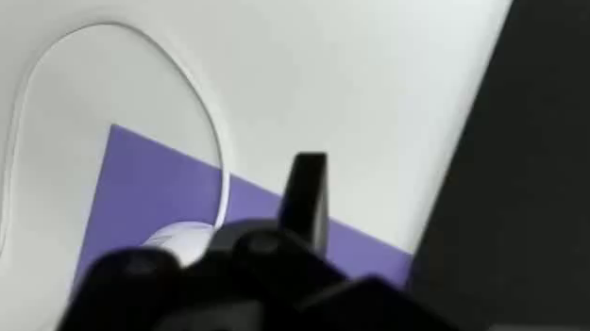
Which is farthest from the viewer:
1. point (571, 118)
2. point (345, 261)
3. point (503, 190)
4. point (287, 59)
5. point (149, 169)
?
point (149, 169)

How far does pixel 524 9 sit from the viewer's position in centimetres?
48.2

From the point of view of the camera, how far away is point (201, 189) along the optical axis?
624 millimetres

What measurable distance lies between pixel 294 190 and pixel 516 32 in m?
0.403

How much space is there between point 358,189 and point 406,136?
0.062 metres

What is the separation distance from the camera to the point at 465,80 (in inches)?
20.26

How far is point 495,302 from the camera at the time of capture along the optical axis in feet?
1.818

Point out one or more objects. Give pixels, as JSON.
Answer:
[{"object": "kettle", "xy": [181, 241]}]

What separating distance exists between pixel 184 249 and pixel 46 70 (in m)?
0.203

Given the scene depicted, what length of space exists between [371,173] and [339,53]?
10.2cm

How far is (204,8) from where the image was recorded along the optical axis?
57.4 cm

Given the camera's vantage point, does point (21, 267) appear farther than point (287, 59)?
Yes

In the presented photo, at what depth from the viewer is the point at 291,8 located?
0.547m

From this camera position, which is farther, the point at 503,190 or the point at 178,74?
the point at 178,74

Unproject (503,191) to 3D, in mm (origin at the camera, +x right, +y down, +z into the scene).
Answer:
(162, 21, 526)

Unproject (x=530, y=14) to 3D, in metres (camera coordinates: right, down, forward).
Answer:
(0.171, -0.110, 0.481)

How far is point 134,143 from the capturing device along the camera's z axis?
2.086 feet

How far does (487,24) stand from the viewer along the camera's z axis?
49.7 centimetres
